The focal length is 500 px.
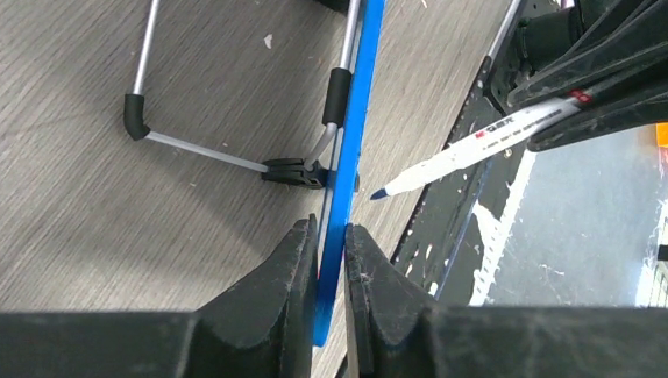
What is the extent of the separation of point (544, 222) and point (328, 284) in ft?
1.66

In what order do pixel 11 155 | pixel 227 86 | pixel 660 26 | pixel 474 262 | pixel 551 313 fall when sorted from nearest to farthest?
pixel 551 313 → pixel 660 26 → pixel 11 155 → pixel 227 86 → pixel 474 262

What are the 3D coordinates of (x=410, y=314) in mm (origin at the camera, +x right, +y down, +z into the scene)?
(12, 20, 80)

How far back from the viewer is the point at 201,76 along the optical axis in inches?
12.60

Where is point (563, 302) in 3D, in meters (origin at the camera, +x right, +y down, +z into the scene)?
(0.274, 0.136, 0.600)

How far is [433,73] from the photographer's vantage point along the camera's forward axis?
46.8 centimetres

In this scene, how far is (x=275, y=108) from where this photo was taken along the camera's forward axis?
0.35m

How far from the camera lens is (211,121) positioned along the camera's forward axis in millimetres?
324

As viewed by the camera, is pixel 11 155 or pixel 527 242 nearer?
pixel 11 155

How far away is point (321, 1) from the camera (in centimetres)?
38.2

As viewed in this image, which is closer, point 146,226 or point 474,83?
point 146,226

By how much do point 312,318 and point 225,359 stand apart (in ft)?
0.27

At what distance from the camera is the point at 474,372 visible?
0.103ft

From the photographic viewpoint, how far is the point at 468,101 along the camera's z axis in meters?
0.50

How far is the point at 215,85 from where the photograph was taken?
0.33 meters

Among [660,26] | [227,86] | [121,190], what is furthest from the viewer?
[227,86]

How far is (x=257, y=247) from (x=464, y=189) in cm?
23.6

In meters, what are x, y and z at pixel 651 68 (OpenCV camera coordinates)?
(0.104, -0.040, 0.162)

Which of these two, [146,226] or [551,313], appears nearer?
[551,313]

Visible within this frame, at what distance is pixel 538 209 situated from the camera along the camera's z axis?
57.5 cm

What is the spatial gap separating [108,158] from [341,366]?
0.23 metres

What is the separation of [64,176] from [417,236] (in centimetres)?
28.4

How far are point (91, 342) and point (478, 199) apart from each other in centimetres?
49.6
